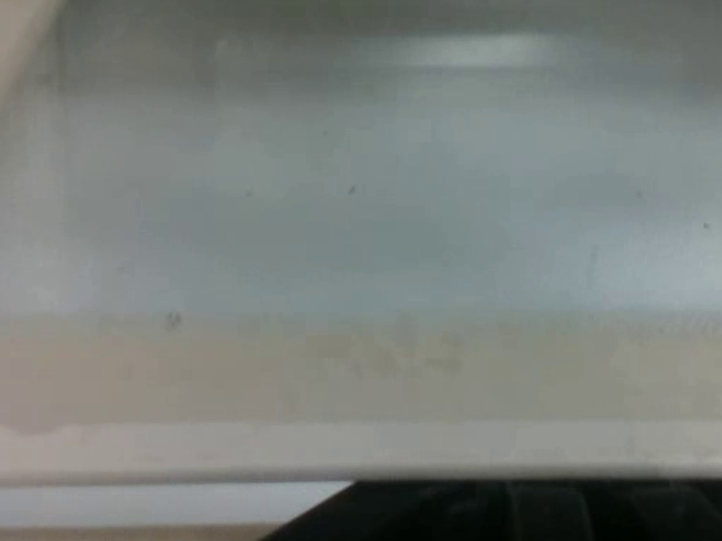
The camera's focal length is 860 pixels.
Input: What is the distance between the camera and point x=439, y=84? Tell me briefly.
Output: Roughly 34.2 cm.
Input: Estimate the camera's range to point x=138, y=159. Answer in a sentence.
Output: It's 33.4 cm away.
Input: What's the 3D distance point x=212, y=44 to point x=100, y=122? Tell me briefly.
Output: Close to 5.4 cm.
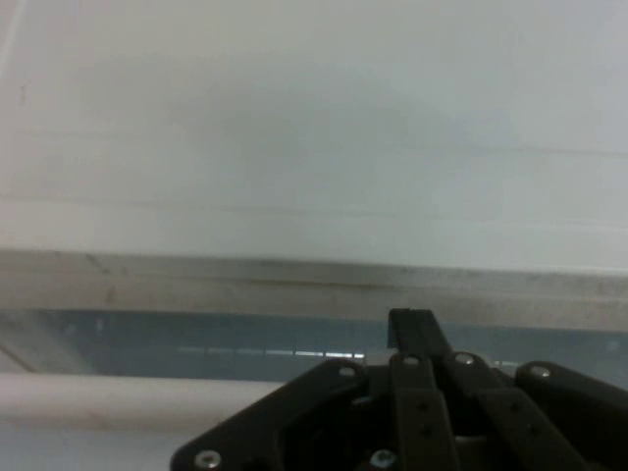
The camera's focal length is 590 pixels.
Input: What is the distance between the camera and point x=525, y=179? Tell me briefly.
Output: Roughly 22.7 cm.
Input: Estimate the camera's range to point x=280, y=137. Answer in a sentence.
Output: It's 23.6 cm away.
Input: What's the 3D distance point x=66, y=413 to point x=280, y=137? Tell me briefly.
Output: Close to 12.8 cm.
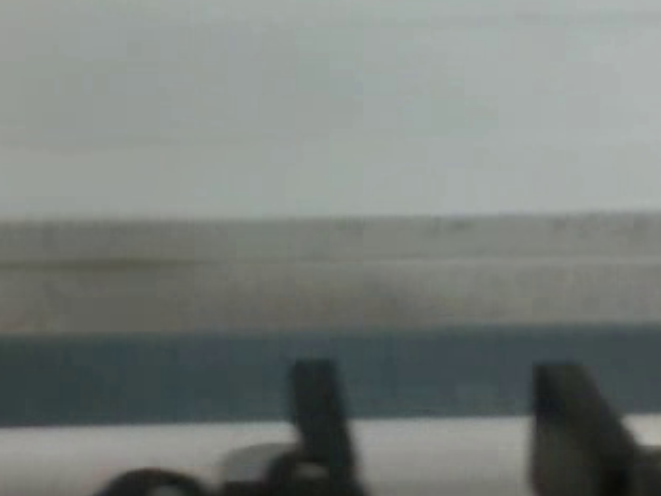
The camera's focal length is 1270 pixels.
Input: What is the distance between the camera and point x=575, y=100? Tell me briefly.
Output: Roughly 29.3 cm.
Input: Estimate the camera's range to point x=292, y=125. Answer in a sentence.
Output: It's 28.7 cm away.
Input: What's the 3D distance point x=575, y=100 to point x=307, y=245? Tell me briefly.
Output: Close to 6.9 cm.
